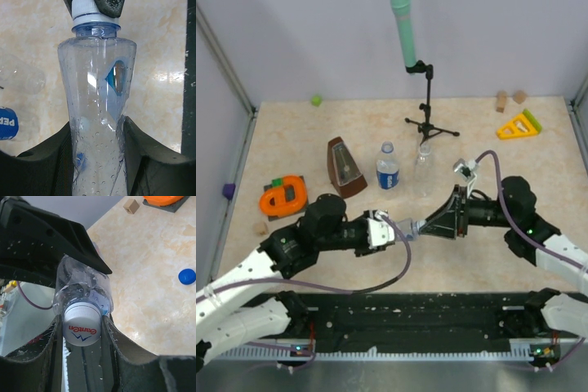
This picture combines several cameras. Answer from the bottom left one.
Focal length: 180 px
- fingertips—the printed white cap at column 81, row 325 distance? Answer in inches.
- 0.7 inches.
